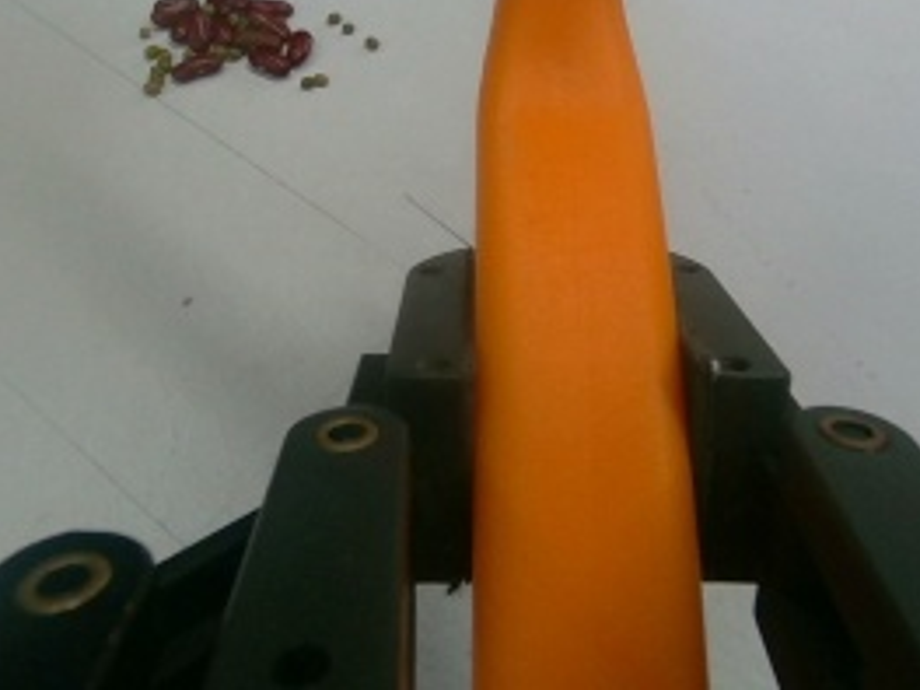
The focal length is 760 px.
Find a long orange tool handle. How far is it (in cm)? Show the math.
Position in the image: (568, 201)
Endpoints: (477, 269), (669, 269)
Size in pixels = 669 - 477 = 192 px
Actual size ~ 2.3 cm
Depth = focal length * actual size / size in pixels = 760 * 2.3 / 192 = 9.1 cm
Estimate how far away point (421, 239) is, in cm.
23.0
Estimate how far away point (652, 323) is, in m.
0.087
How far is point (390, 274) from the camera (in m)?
0.222
